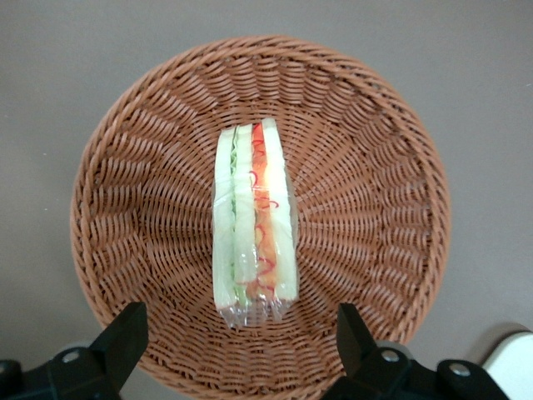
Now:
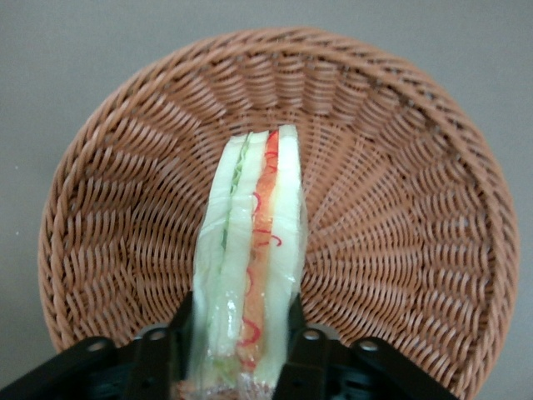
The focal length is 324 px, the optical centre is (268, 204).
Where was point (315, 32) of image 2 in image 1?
[285, 39]
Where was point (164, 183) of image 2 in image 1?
[168, 163]
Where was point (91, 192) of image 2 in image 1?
[110, 170]
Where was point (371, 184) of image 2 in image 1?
[337, 160]
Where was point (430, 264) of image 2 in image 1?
[388, 225]
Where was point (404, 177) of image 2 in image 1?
[364, 154]
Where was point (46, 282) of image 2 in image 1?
[76, 241]
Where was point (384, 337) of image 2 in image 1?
[353, 287]
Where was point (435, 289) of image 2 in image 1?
[391, 245]
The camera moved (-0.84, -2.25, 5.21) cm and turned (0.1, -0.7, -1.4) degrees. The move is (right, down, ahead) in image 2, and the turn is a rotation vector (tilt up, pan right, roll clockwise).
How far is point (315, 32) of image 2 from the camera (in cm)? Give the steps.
Match in image 1: (285, 39)
Lens distortion: small
With the camera's turn undone = (285, 39) rotated by (-0.1, 0.7, 1.4) degrees = (293, 40)
Parallax in x = 293 - 315 = -22 px
Pixels from centre = 293 - 268 = 25 px
Depth = (focal length * move right - pixels from centre * move ahead) / parallax = (324 * (-0.84) - 25 * 5.21) / (-22) = (-272.16 - 130.25) / (-22) = -402.41 / (-22) = 18.3 cm
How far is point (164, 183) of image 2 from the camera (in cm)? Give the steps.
Match in image 1: (168, 163)
Lens distortion: small
With the camera's turn undone = (168, 163) rotated by (-0.1, 0.7, 1.4) degrees = (173, 161)
Parallax in y = 161 - 183 = -22 px
Pixels from centre = 161 - 204 = -43 px
Depth = (focal length * move down - pixels from centre * move ahead) / parallax = (324 * (-2.25) - (-43) * 5.21) / (-22) = (-729 - (-224.03)) / (-22) = -504.97 / (-22) = 23.0 cm
